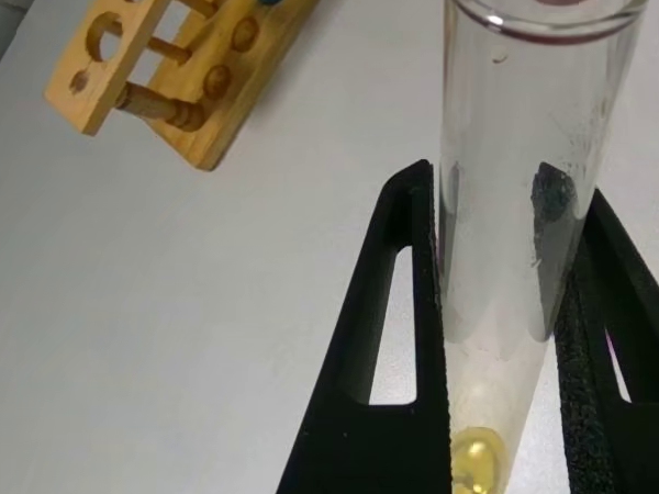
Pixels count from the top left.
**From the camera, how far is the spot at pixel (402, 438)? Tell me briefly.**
About 78 mm.

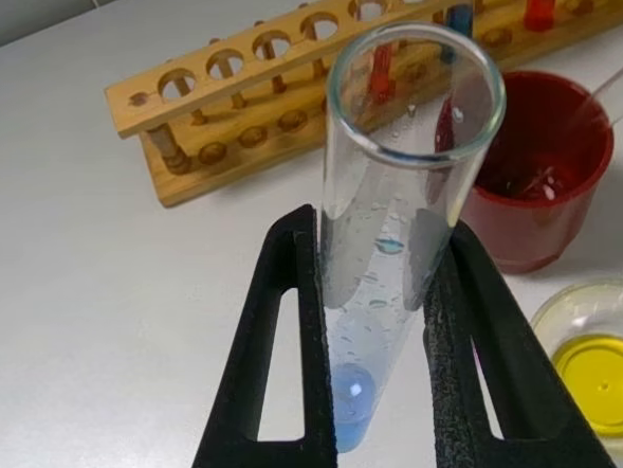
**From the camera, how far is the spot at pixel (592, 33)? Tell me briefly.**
About 468 mm.

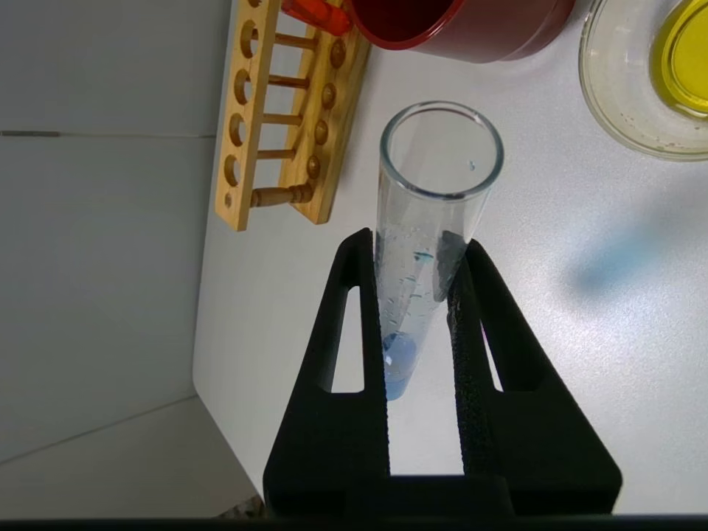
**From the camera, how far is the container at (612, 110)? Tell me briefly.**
About 200 mm.

